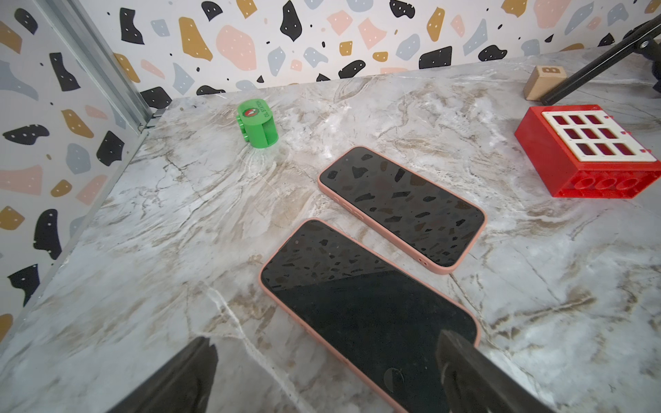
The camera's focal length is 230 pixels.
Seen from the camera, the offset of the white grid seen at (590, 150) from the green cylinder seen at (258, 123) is 31.3 centimeters right, 4.7 centimeters down and 7.0 centimeters back.
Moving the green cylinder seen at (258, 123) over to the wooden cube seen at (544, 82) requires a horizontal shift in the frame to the right.
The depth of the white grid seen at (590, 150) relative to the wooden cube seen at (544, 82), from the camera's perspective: closer.
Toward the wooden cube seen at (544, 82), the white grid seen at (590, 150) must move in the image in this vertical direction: up.
